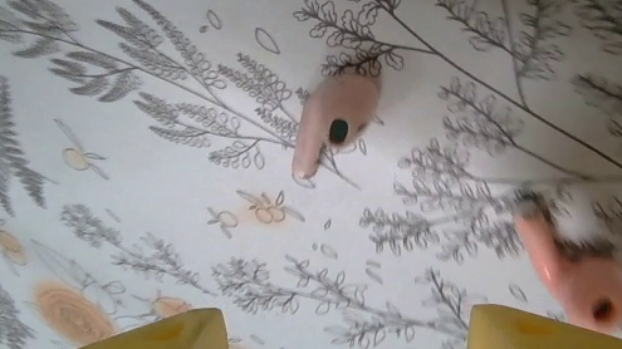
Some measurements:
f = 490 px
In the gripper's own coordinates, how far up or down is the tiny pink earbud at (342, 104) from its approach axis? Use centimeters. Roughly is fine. 4 cm up
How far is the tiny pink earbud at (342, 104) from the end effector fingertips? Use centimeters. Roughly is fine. 4 cm
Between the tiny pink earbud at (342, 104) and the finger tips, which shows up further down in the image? the finger tips
